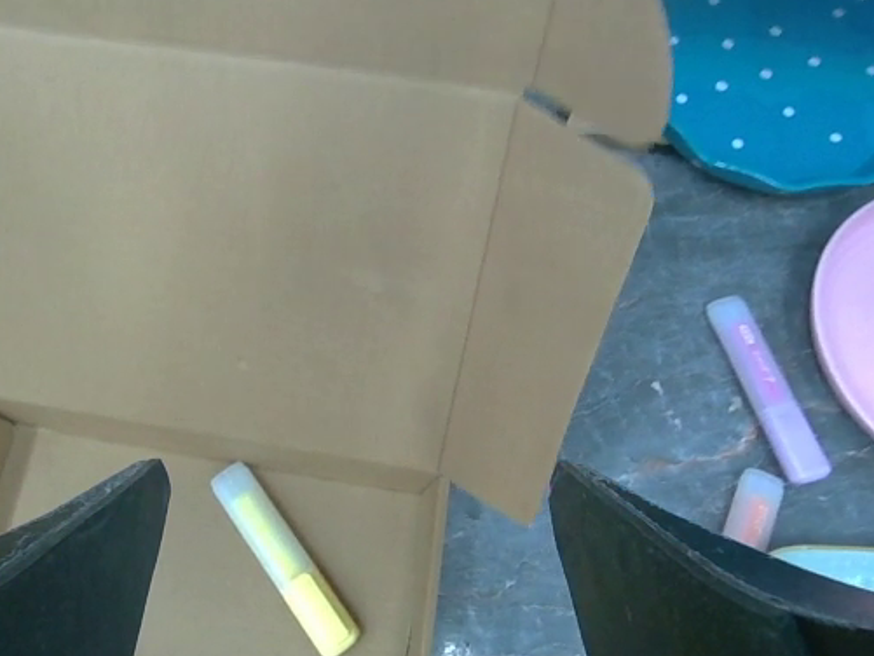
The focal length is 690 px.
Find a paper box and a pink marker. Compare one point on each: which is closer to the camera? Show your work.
Paper box: pixel (222, 211), depth ≈ 26.8 cm
Pink marker: pixel (805, 461), depth ≈ 38.0 cm
Depths: 26.8 < 38.0
Closer to the camera: paper box
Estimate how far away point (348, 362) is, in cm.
30.6
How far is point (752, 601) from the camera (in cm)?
7.4
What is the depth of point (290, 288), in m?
0.286
